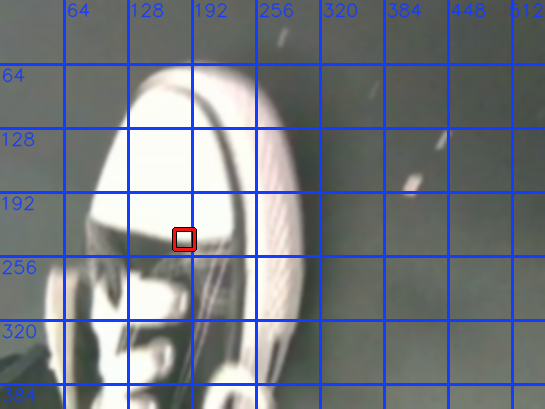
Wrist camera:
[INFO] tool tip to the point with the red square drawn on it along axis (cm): 9.7
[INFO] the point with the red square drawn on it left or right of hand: left
